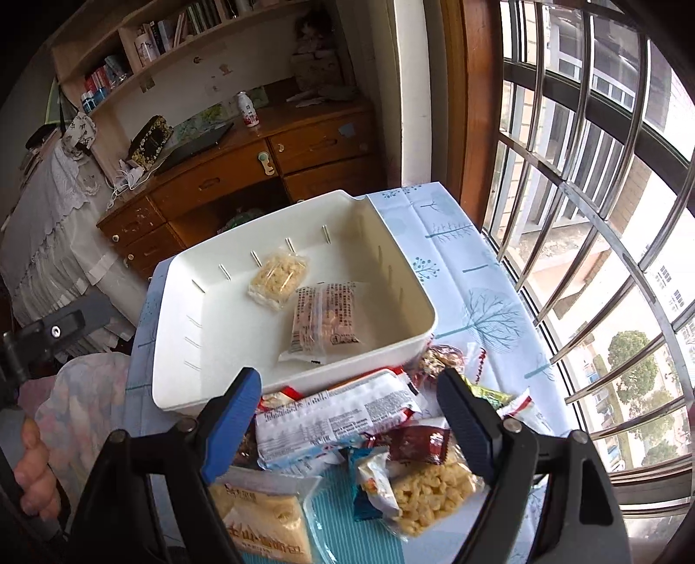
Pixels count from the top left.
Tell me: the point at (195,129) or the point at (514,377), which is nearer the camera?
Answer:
The point at (514,377) is closest.
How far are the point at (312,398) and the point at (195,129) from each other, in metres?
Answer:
Straight line: 1.354 metres.
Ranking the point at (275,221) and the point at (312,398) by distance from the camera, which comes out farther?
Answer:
That's the point at (275,221).
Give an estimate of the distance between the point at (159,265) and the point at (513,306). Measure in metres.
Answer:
They're about 0.673 metres apart.
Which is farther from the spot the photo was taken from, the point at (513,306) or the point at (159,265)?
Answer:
The farther one is the point at (159,265).
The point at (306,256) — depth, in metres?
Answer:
About 0.371 metres from the camera.
